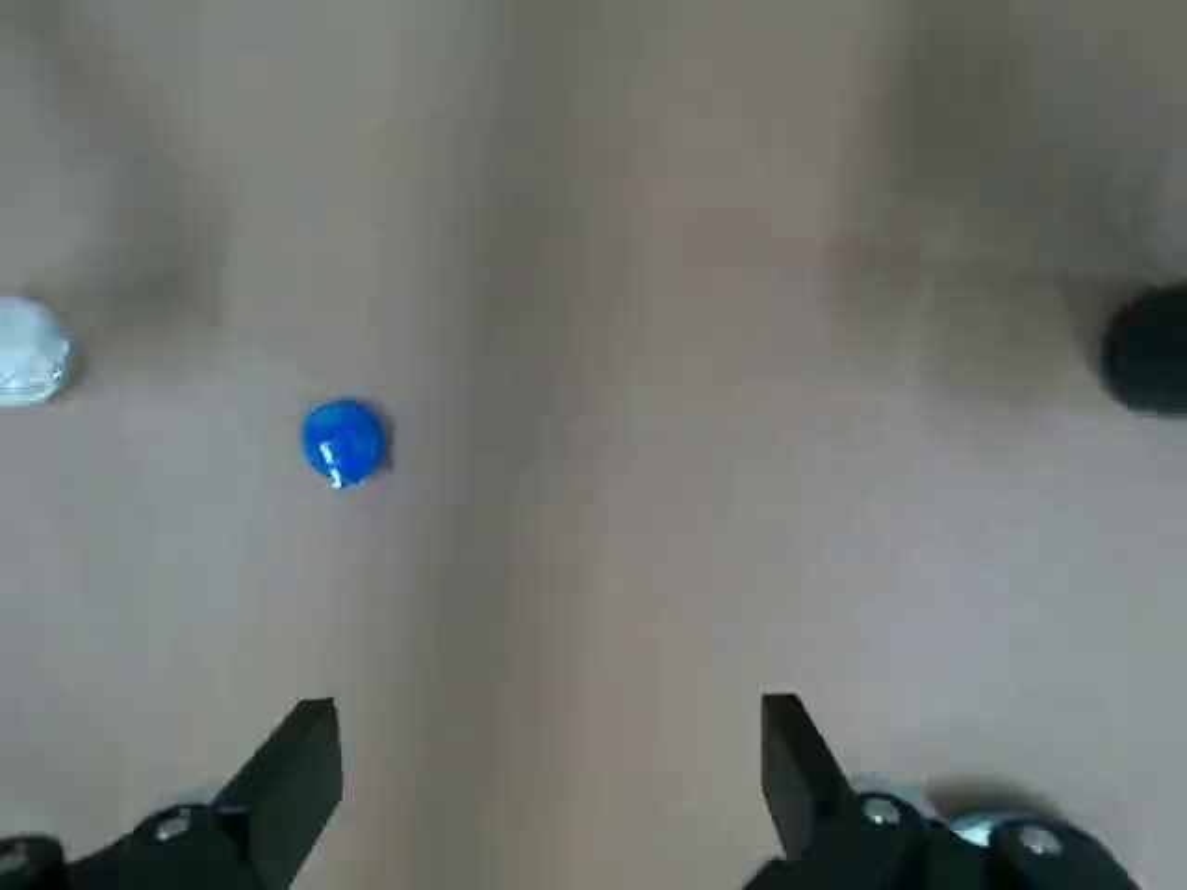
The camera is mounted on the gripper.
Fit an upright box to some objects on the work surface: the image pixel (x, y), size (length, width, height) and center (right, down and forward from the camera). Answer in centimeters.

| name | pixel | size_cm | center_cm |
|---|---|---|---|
| blue bottle cap | [345, 442] | [6.4, 5.6, 3.8] | [-19.2, -0.2, 55.8] |

